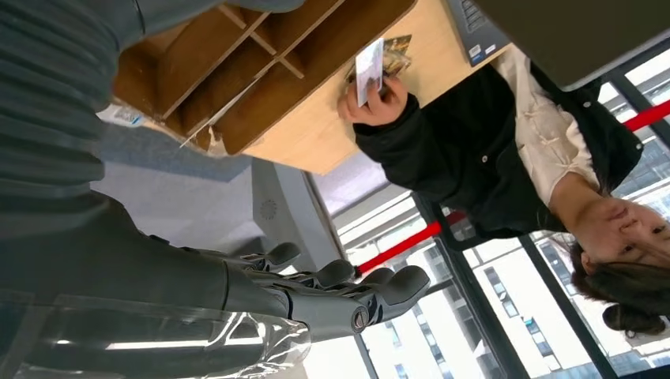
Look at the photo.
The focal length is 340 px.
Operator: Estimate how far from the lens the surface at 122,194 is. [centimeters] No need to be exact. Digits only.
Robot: 190
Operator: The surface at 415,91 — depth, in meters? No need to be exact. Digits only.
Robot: 0.60
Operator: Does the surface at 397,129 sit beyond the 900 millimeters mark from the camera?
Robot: No.
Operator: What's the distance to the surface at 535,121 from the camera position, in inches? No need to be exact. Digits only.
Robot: 27
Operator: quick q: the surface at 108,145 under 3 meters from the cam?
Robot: Yes.
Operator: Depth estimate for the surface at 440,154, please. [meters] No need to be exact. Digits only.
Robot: 0.72
